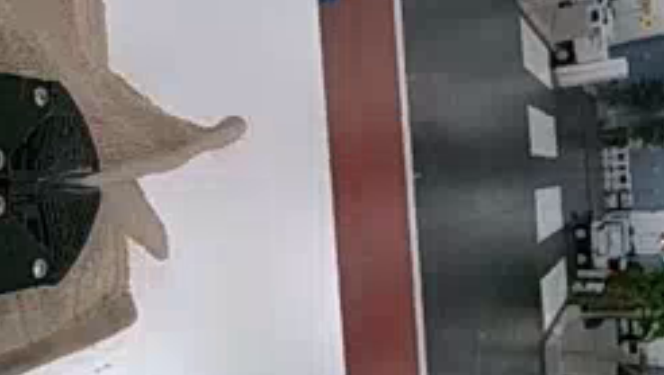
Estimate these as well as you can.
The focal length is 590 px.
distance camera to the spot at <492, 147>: 4.89 m
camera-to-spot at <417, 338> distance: 3.17 m
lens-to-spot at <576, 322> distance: 7.85 m
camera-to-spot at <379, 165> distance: 2.89 m
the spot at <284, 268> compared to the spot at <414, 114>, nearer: The spot at <284, 268>
